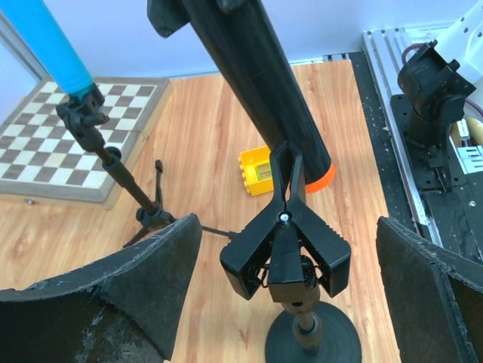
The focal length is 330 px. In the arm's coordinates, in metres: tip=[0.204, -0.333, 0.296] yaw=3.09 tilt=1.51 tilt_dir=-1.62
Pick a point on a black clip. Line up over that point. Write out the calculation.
Black clip: pixel (287, 228)
Going straight down, the gripper lands at: (286, 222)
Offset right in the picture ~ 0.001 m
Offset up in the picture ~ -0.008 m
Picture right, in the arm's axes = (cos(yaw), sin(yaw)) = (cos(3.09), sin(3.09)) = (-0.999, 0.052)
Picture up, in the arm's axes = (-sin(yaw), cos(yaw)) = (-0.052, -0.999)
Move = offset right * picture right + offset up * picture up = 0.001 * (-0.999, 0.052) + (-0.008) * (-0.052, -0.999) = (-0.001, 0.008) m
New position = tip + move = (0.204, -0.333) + (-0.001, 0.008) = (0.203, -0.325) m
Distance to move = sqrt((-0.001)**2 + 0.008**2) = 0.008 m
Lined up already (within 0.02 m)? 0.008 < 0.02, so yes
